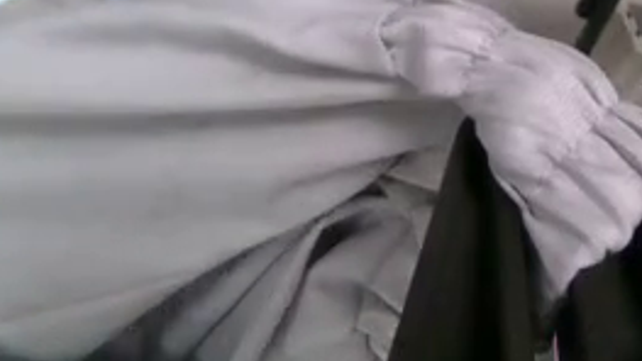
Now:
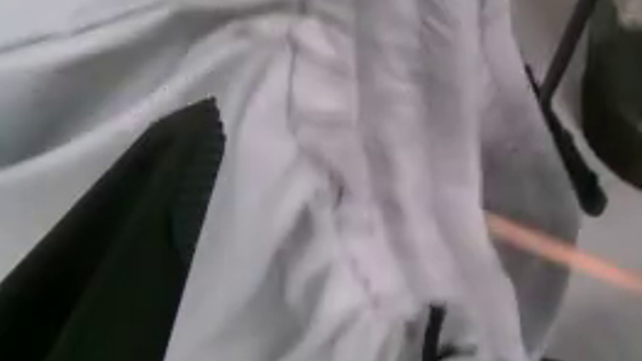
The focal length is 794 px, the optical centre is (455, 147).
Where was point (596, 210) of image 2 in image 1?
hidden
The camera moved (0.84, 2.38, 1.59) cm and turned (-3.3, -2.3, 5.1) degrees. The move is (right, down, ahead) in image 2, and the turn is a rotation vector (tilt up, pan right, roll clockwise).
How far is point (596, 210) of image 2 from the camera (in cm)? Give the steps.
In image 1: hidden, so can't triangulate
Depth by eye ~ 129.5 cm
